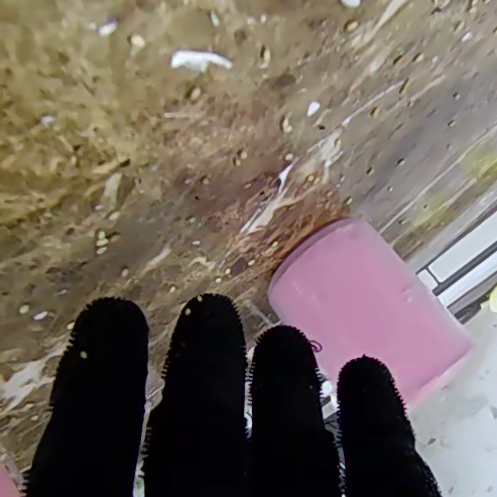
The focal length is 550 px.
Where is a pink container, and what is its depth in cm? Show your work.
Pixel: (348, 293)
Opposite edges: (299, 246), (431, 391)
Size in the image = √((431 − 299)² + (391 − 246)²) = 196 px
Physical size ≈ 7.8 cm
Distance = focal length × physical size ÷ size in the image = 550 × 7.8 ÷ 196 = 21.9 cm
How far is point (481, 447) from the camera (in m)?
0.560
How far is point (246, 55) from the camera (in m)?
0.119
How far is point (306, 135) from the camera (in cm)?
16.3
